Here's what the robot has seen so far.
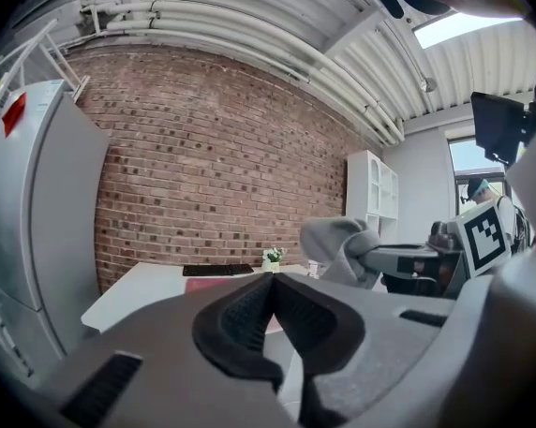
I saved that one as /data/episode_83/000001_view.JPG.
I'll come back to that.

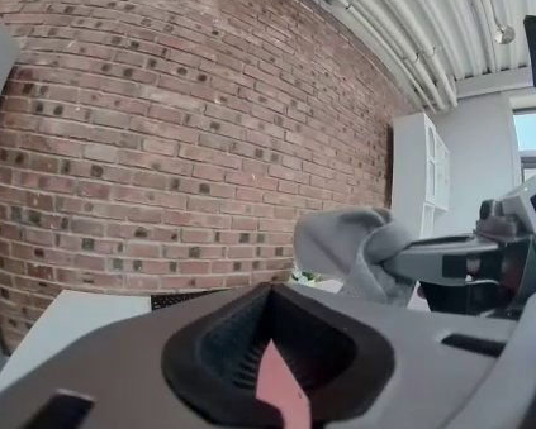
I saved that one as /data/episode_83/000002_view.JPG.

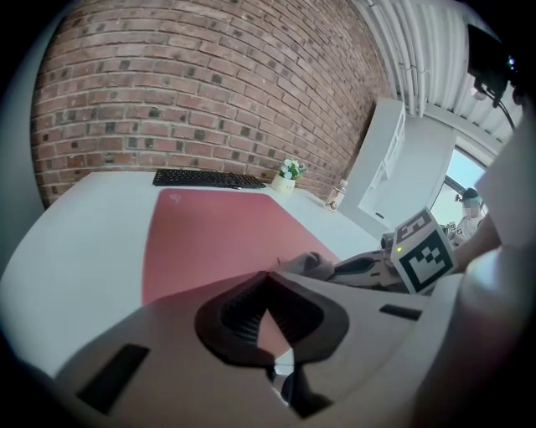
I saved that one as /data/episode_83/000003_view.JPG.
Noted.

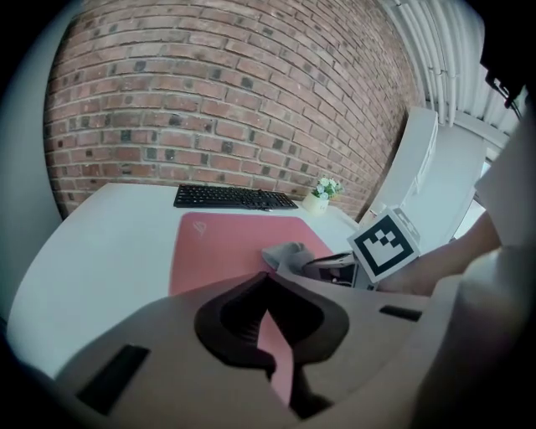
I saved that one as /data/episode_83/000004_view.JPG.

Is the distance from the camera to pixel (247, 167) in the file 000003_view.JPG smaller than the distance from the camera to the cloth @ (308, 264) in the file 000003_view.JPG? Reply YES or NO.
NO
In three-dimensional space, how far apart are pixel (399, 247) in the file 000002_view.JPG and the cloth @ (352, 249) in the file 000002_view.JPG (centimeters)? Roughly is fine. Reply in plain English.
Around 4 centimetres, point to point.
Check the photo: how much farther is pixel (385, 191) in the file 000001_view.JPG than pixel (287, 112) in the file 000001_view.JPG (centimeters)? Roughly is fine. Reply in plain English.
About 27 centimetres.
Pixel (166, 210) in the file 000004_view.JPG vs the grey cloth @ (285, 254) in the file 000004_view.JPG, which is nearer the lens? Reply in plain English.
It's the grey cloth @ (285, 254) in the file 000004_view.JPG.
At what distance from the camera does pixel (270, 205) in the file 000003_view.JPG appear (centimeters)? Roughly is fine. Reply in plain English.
Estimated at 46 centimetres.
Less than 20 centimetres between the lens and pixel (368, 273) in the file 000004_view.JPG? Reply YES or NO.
YES
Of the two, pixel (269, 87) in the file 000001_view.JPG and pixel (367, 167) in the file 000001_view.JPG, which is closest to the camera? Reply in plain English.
Pixel (269, 87) in the file 000001_view.JPG is nearer the lens.
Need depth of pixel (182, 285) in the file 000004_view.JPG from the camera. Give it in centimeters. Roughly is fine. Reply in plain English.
Pixel (182, 285) in the file 000004_view.JPG sits about 16 centimetres away.
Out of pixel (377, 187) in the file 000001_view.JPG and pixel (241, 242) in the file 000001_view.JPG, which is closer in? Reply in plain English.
pixel (241, 242) in the file 000001_view.JPG
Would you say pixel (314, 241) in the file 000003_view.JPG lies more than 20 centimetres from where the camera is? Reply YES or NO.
YES
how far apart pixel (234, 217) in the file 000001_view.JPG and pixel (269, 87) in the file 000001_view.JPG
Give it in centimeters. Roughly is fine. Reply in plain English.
Somewhere around 124 centimetres.
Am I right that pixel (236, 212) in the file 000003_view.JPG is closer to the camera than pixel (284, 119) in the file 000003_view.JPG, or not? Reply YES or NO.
YES
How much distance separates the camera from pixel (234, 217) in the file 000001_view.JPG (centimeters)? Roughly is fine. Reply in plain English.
About 98 centimetres.
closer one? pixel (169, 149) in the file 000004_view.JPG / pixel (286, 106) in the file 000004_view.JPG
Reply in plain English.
Pixel (169, 149) in the file 000004_view.JPG is closer.
